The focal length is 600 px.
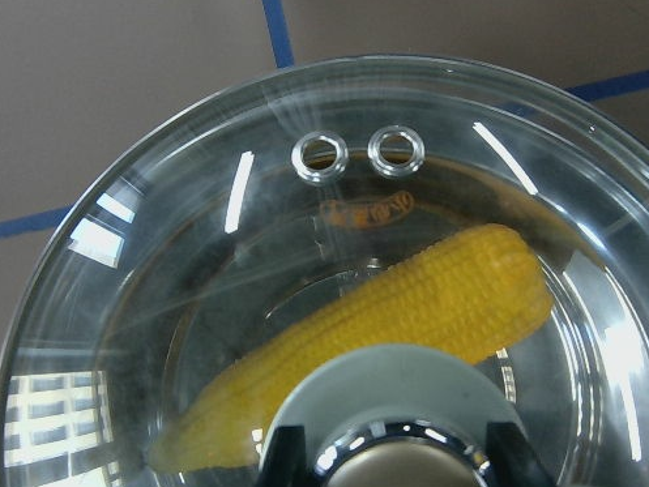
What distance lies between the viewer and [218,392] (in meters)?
0.25

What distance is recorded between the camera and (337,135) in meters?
0.22

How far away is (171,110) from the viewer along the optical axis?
33.9cm

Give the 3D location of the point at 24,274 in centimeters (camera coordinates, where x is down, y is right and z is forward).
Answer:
(1.7, -16.6, 34.2)

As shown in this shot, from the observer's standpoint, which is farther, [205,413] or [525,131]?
[205,413]

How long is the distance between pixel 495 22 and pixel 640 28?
0.08 meters

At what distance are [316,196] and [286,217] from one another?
1.5 centimetres

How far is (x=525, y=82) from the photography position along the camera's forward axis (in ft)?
0.62

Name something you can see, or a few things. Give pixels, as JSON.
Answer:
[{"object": "clear glass lid", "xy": [189, 219]}]

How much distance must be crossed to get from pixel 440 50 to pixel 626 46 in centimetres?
10.2

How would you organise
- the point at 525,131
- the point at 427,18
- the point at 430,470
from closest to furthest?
1. the point at 430,470
2. the point at 525,131
3. the point at 427,18

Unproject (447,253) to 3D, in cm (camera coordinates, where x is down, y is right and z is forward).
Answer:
(0.4, 4.9, 23.9)

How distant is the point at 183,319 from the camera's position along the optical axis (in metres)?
0.24

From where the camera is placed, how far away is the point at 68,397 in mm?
202

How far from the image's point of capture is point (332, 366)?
0.16 meters

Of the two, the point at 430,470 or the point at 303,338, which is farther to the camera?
the point at 303,338

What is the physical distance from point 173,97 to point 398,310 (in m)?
0.19

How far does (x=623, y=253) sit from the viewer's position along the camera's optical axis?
208mm
